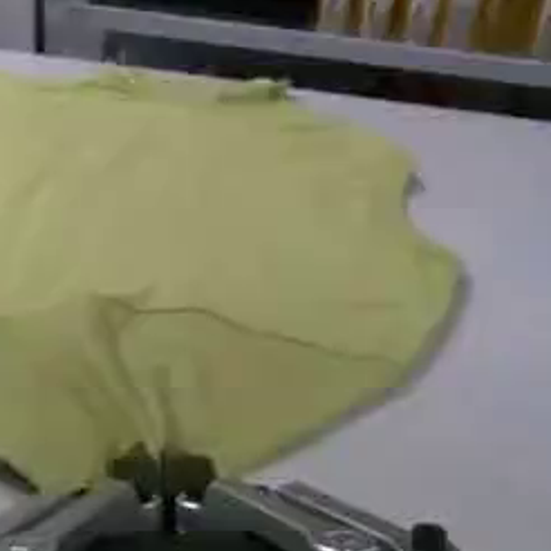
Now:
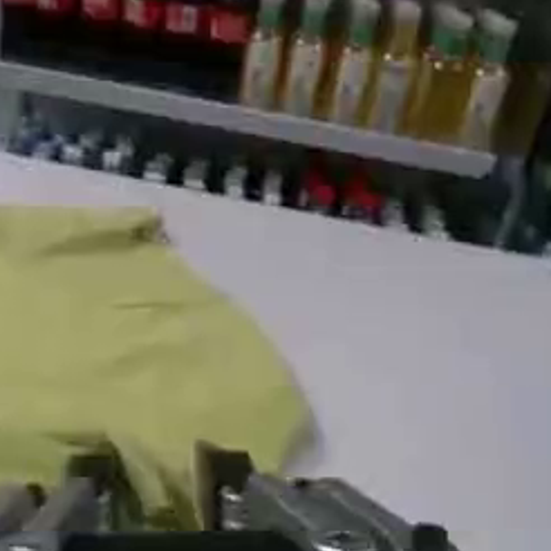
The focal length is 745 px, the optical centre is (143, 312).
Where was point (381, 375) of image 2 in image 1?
[468, 200]
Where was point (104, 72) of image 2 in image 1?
[188, 9]
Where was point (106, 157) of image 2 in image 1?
hidden
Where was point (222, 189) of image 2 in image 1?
hidden
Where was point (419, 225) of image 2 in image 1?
hidden
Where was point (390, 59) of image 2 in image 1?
out of view
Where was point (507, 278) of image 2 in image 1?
out of view
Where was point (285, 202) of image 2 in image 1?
hidden
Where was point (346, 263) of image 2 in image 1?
[433, 135]
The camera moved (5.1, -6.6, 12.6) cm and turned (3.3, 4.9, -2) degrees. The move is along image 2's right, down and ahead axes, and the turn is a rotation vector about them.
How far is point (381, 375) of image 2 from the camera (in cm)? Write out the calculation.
Match in image 1: (468, 200)
Lens distortion: small
Without the rotation = (468, 200) rotated by (-3.3, -4.9, 2) degrees = (396, 256)
Parallax in y = 256 - 375 = -119 px
Pixels from centre = 256 - 312 = -56 px
Depth = (focal length * move down - pixels from centre * move ahead) / parallax = (745 * (-6.6) - (-56) * 12.6) / (-119) = (-4917 - (-705.6)) / (-119) = -4211.4 / (-119) = 35.4 cm
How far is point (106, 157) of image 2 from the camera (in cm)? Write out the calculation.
Match in image 1: hidden, so can't triangulate
Depth ~ 132.7 cm
